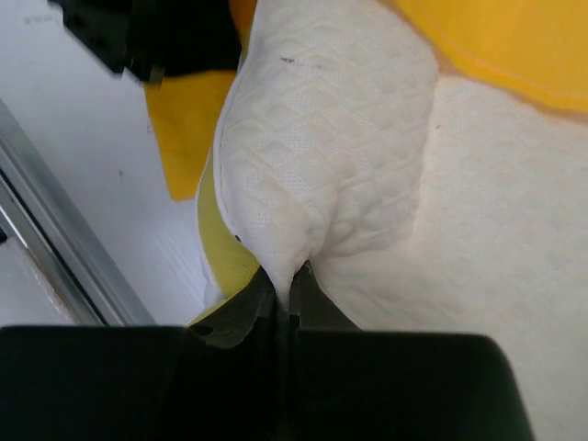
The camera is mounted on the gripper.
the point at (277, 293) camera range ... 0.103 metres.
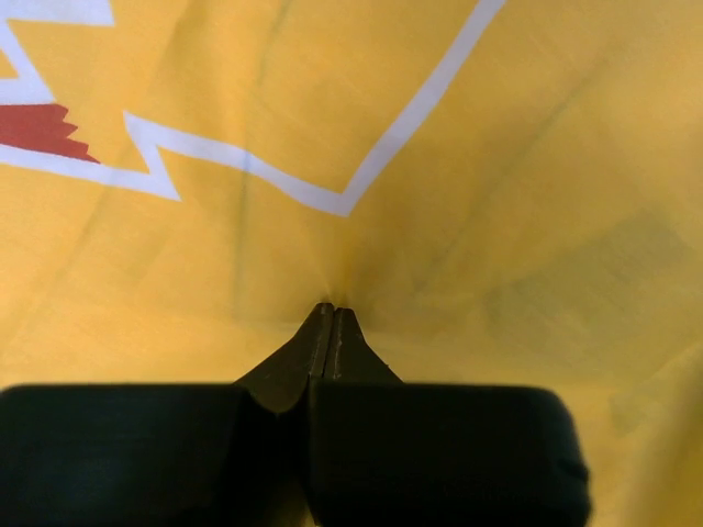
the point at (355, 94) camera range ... 0.116 metres.
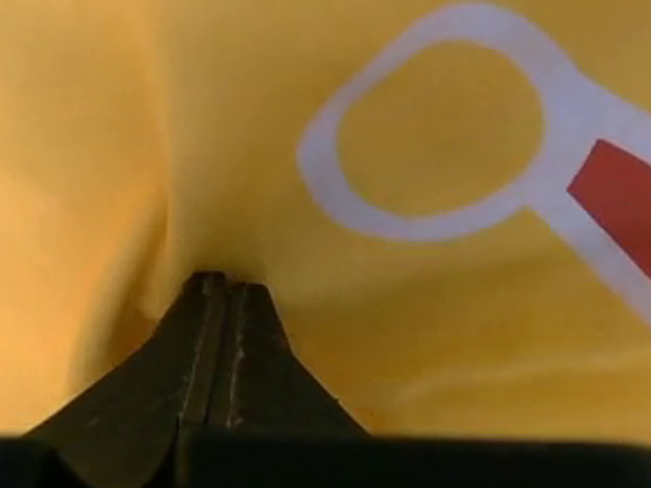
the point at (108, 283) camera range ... 0.143 metres.
